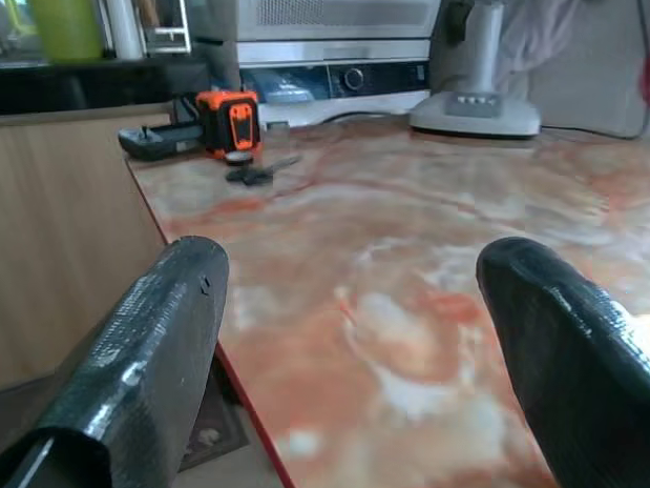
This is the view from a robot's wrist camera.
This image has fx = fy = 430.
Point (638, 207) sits 43.0cm from the camera.
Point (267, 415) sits 19.4cm from the camera.
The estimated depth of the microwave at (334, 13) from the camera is 75.8cm.
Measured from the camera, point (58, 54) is 90.0cm away.
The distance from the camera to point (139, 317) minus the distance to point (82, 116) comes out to -82.5cm.
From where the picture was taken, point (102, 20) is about 92.3cm away.
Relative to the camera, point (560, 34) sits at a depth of 80.0cm.
